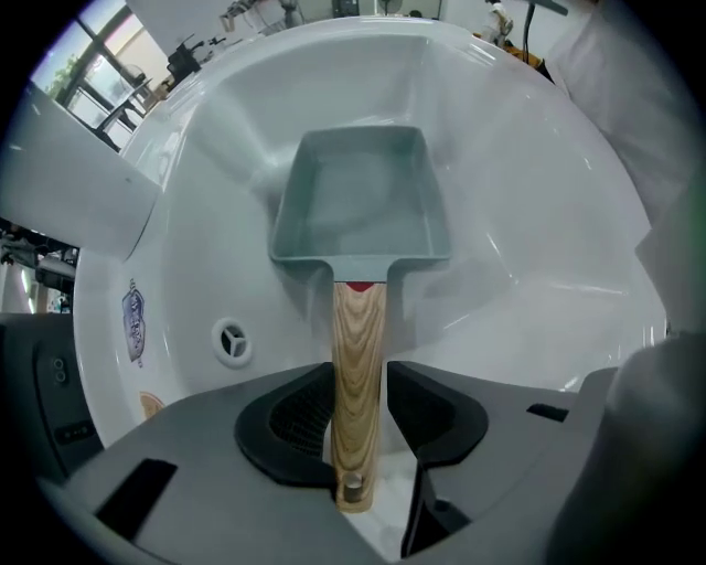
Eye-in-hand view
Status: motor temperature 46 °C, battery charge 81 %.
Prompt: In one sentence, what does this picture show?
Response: It is a wide-angle view of a gripper at the handle of a square-cornered pan in a white sink-like basin.

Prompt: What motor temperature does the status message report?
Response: The motor temperature is reported as 46 °C.

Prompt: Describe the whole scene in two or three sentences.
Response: A gripper with black-padded jaws is positioned around the handle of a rectangular grey-green pan inside a glossy white basin. The basin has a round white drain fitting and a small logo on its side. Around the edges there is a bright room with a window and some equipment.

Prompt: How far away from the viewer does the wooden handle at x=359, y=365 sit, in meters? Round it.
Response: Approx. 0.09 m.

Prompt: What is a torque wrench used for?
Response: It is used to tighten a bolt or nut to a specific torque.

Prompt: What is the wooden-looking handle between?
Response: The gripper's two black jaws.

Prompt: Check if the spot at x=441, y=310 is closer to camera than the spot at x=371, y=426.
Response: No.

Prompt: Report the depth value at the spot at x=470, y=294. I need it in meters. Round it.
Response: Approx. 0.13 m.

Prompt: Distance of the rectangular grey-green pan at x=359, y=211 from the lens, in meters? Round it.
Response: Approx. 0.15 m.

